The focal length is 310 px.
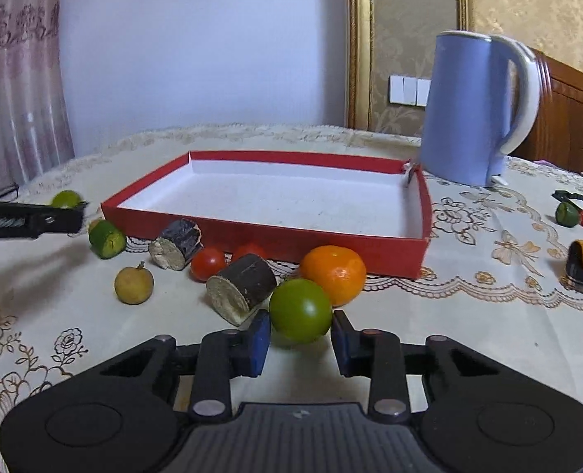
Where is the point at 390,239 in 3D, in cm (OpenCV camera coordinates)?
(6.8, 0.2, 20.5)

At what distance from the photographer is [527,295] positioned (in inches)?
7.52

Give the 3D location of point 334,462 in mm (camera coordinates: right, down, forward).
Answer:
(7, 38, 41)

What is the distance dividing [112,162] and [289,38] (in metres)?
0.70

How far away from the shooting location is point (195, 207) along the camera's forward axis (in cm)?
33.7

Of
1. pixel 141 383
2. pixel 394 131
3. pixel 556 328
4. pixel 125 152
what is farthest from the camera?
pixel 394 131

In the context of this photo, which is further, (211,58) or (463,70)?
(211,58)

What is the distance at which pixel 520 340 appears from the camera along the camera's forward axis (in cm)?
15.5

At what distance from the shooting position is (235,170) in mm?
420

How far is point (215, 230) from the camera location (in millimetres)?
243

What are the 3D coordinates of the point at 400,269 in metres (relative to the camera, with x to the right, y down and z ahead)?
(0.080, 0.024, 0.217)

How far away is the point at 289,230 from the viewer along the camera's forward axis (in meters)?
0.22

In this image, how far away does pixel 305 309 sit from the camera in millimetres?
134

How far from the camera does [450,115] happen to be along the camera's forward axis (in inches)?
14.79

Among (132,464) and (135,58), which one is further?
(135,58)

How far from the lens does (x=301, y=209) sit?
0.32m

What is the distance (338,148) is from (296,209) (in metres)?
0.27

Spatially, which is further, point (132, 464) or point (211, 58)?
point (211, 58)

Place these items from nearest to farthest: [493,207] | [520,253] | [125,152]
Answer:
[520,253]
[493,207]
[125,152]

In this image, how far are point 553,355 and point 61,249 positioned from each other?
45.7 cm

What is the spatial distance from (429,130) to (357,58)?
0.53 metres

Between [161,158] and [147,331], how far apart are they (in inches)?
17.66

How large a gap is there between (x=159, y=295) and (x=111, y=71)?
122.3cm
